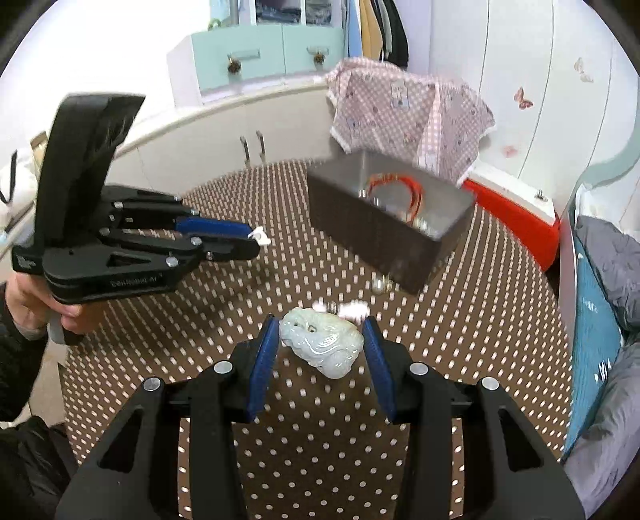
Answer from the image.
I need to know which of point (465, 291) and the pale green jade carving seen at (322, 343) is farther from the camera. Point (465, 291) is farther.
In terms of distance from the camera, by what margin does point (261, 297) exceed point (305, 363), in inches? Something like 1.6 inches.
What is the distance between the pale green jade carving seen at (322, 343) and the red stool seen at (516, 211), measured point to point, in inches? Close to 52.2 inches.
